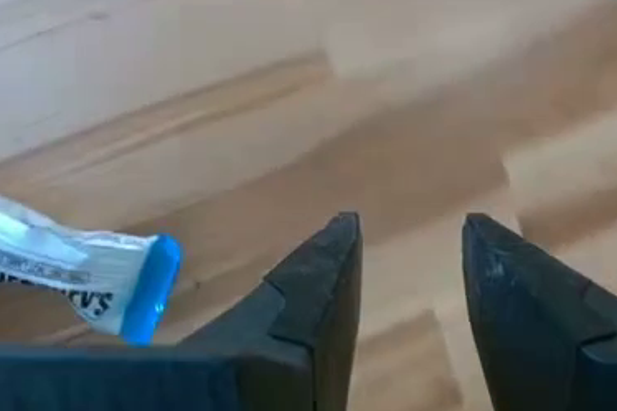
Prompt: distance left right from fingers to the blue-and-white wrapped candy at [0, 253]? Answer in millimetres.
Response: For the blue-and-white wrapped candy at [0, 253]: 104 millimetres left.

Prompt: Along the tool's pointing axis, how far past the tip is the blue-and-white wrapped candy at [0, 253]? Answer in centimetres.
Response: The blue-and-white wrapped candy at [0, 253]: 2.1 centimetres.

